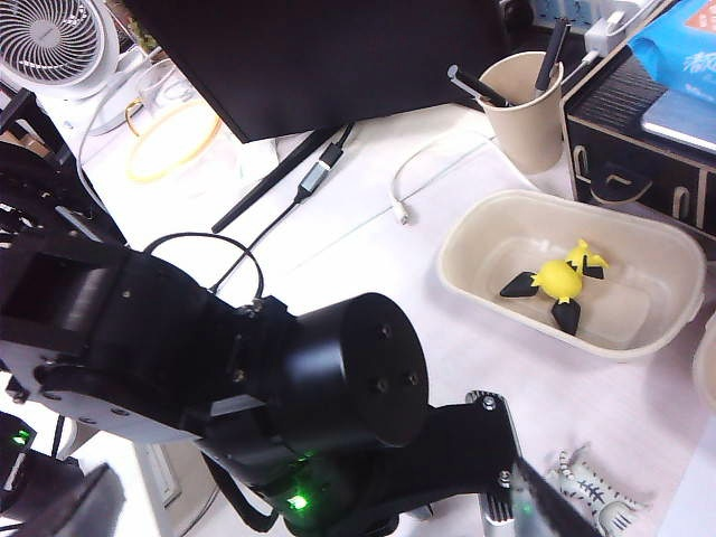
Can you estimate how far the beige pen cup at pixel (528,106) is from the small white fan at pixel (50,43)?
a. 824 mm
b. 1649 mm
a. 824 mm
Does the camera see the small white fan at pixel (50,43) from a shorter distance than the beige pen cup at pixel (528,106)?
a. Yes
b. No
b. No
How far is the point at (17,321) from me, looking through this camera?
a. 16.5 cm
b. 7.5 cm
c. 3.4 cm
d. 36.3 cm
a. 16.5 cm
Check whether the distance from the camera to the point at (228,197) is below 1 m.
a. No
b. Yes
b. Yes
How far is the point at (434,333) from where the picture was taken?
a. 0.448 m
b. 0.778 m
a. 0.448 m
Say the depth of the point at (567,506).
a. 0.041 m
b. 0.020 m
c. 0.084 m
c. 0.084 m
